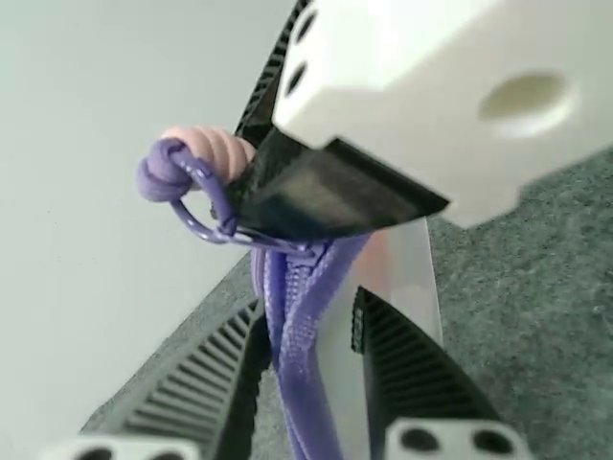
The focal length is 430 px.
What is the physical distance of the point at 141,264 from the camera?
0.477 m

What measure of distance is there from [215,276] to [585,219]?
15.10 inches

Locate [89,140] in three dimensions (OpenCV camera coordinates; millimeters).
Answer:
(-210, -89, 425)

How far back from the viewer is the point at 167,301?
1.646 ft

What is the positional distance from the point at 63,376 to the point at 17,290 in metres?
0.105

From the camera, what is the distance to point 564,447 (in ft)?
0.790

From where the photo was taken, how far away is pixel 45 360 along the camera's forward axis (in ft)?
1.460

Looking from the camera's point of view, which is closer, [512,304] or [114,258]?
[512,304]

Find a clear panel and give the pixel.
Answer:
(349, 383)

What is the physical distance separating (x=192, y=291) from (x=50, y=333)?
0.149m

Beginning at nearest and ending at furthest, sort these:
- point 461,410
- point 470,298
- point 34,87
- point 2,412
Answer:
point 461,410 → point 470,298 → point 34,87 → point 2,412

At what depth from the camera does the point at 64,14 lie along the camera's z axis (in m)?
0.393

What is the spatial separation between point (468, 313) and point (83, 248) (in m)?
0.370

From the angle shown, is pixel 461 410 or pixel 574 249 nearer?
pixel 461 410

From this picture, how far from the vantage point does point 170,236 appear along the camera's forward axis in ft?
1.600

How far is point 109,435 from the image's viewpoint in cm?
7.3

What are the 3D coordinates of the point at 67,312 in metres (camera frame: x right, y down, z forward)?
(-0.244, 0.084, 0.447)

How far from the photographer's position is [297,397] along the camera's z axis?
109mm
